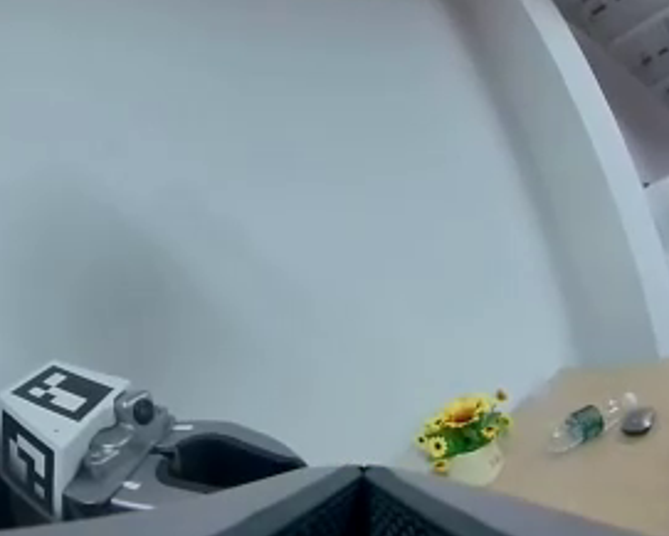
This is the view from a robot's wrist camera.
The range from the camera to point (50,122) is 0.597 m.
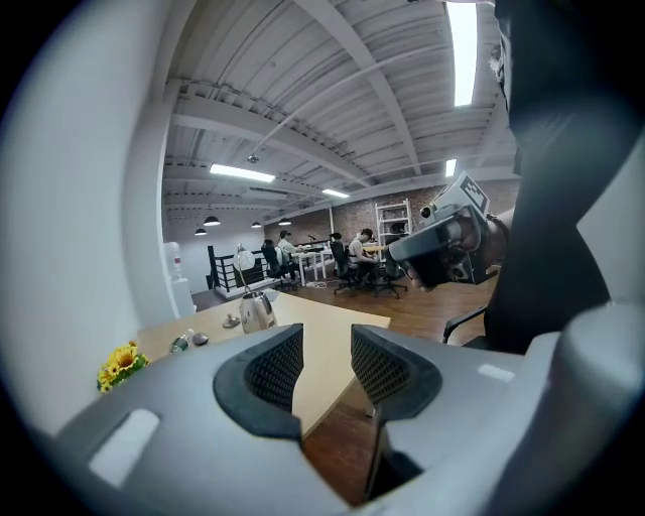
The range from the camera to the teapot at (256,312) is 0.563 m.
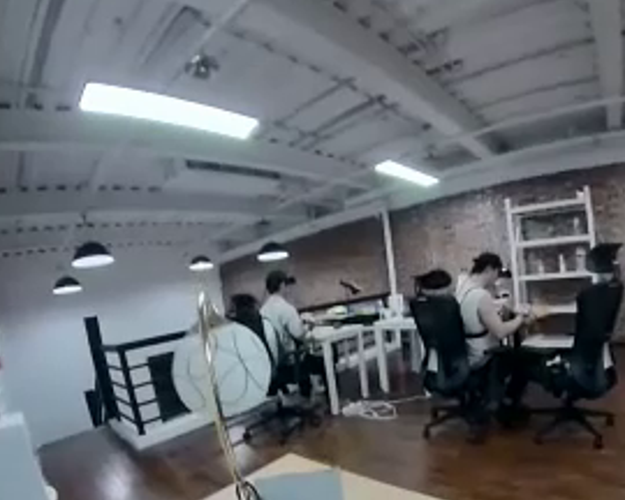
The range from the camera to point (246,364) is 0.411 m.
